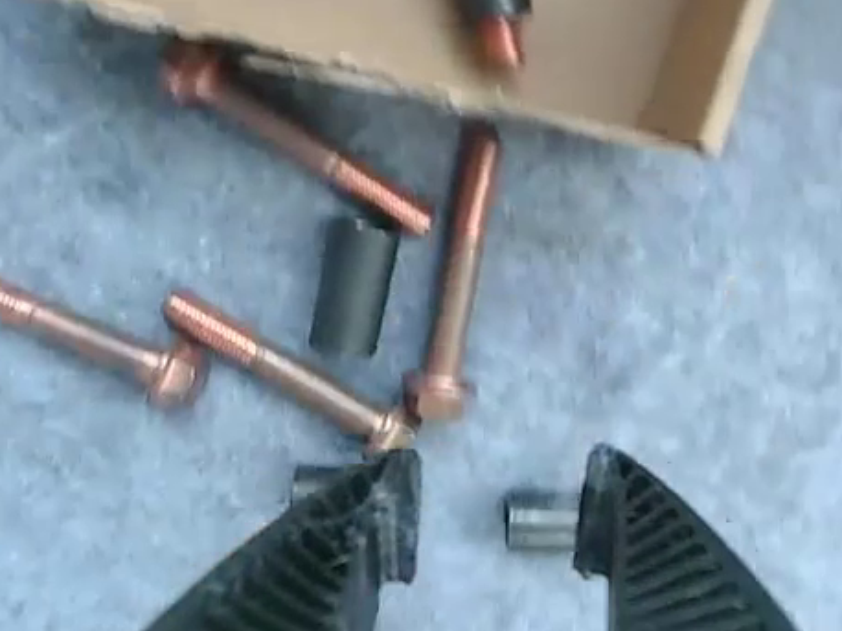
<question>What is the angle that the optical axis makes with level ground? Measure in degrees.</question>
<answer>Approx. 77 degrees</answer>
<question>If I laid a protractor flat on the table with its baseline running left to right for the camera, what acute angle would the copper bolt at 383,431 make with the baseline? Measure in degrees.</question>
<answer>Approx. 27 degrees</answer>
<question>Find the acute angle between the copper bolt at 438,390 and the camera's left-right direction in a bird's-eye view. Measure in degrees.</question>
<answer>Approx. 83 degrees</answer>
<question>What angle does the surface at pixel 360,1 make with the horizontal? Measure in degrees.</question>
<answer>Approx. 2 degrees</answer>
